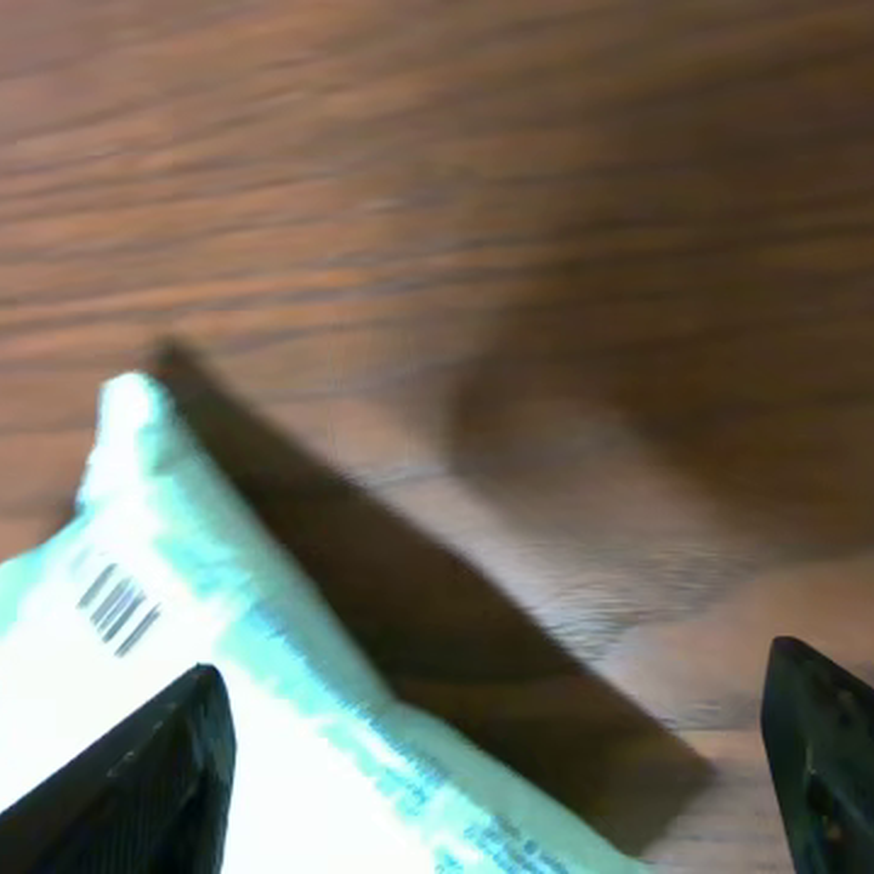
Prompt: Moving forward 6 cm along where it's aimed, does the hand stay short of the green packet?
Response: no

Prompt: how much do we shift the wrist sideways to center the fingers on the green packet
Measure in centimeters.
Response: 5.0 left

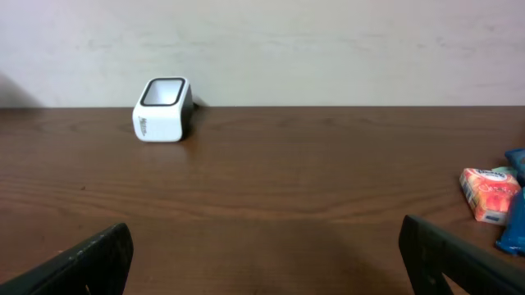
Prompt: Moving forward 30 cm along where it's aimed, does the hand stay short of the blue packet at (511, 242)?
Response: no

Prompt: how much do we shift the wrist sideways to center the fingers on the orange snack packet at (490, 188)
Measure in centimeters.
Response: 26.7 right

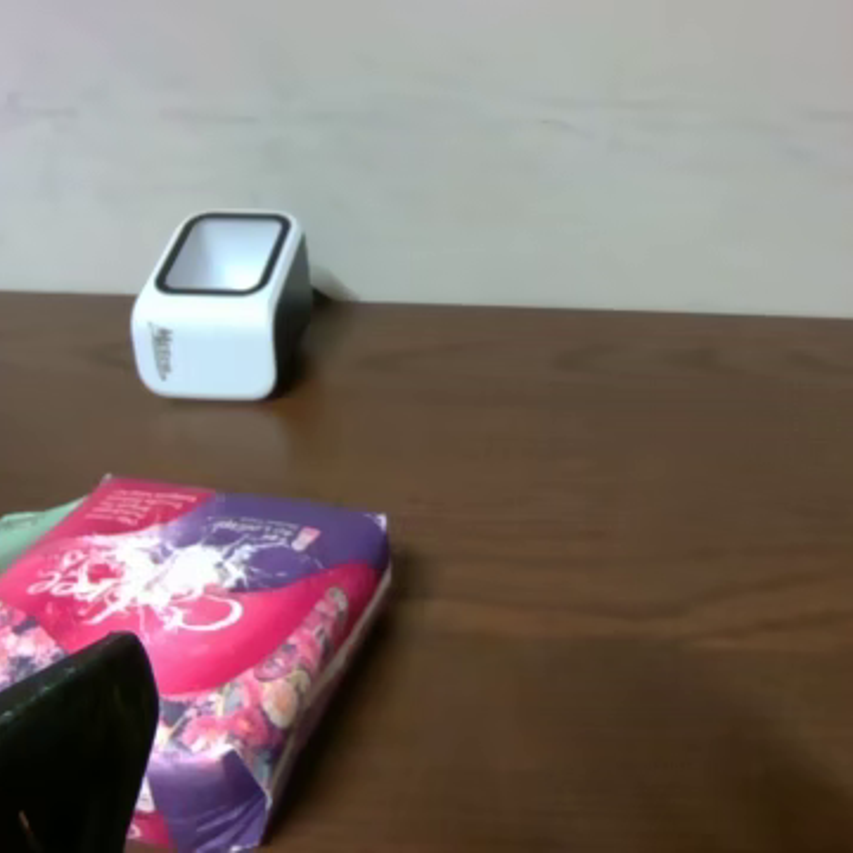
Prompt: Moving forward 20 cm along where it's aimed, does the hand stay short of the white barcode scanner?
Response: yes

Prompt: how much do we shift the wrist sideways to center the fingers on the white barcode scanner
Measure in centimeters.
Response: 18.4 left

